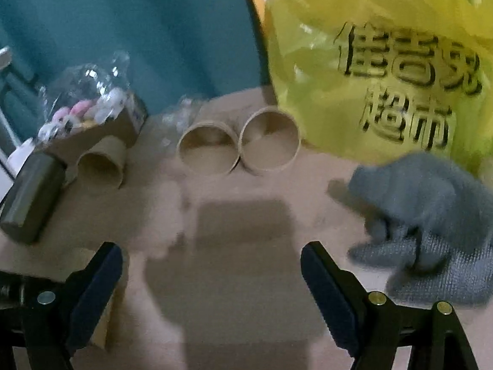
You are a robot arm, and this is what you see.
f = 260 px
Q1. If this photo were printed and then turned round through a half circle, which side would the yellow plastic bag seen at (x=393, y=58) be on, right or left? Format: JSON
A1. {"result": "left"}

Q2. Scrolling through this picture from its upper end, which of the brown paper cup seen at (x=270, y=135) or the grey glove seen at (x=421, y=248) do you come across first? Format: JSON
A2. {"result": "the brown paper cup"}

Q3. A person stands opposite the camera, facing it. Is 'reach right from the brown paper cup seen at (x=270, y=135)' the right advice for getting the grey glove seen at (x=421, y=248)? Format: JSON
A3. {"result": "no"}

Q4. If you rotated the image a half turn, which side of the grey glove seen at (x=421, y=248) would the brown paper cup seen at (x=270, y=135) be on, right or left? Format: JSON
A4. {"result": "right"}

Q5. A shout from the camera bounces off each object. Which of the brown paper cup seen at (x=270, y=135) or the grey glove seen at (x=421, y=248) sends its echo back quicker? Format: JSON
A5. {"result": "the grey glove"}

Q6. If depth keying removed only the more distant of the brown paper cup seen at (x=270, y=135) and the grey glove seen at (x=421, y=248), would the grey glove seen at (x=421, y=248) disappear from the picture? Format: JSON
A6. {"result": "no"}

